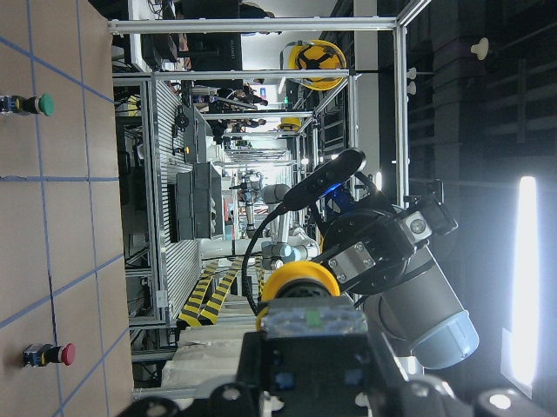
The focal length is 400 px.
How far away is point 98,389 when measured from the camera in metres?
1.033

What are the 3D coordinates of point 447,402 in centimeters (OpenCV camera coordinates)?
(4.3, 4.9, 10.3)

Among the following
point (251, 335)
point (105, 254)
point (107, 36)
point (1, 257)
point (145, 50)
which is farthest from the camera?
point (145, 50)

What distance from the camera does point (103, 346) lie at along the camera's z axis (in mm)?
1074

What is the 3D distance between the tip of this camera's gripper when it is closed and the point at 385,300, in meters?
0.313

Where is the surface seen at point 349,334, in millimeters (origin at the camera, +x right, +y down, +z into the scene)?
(23, 42, 137)

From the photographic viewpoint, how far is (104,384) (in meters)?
1.074

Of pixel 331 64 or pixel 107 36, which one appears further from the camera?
pixel 331 64

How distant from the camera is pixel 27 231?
0.747m

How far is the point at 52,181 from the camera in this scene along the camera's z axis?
847mm

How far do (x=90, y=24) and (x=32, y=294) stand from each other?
0.742 metres

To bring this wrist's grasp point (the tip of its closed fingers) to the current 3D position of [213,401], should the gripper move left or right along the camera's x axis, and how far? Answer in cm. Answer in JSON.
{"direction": "left", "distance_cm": 3.0}

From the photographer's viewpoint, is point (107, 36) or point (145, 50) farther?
point (145, 50)

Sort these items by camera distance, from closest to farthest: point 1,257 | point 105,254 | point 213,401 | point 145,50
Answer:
point 213,401 < point 1,257 < point 105,254 < point 145,50

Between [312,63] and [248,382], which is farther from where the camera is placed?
[312,63]

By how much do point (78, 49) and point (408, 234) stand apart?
1042 millimetres

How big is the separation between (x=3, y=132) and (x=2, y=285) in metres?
0.259

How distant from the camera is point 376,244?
27.2 cm

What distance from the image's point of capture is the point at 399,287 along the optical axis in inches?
17.11

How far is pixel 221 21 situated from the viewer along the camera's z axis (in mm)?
1250

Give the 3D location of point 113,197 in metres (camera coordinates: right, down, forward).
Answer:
(-0.501, -0.038, 1.209)

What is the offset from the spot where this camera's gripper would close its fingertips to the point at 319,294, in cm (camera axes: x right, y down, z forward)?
(0.5, -2.0, 2.1)

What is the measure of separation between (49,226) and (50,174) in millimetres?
109

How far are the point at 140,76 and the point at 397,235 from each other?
6.013 feet

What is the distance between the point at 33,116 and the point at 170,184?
1217 millimetres

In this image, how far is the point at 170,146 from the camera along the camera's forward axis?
2067 mm

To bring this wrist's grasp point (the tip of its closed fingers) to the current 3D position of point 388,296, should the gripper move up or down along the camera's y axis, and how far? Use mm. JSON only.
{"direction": "down", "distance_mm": 38}
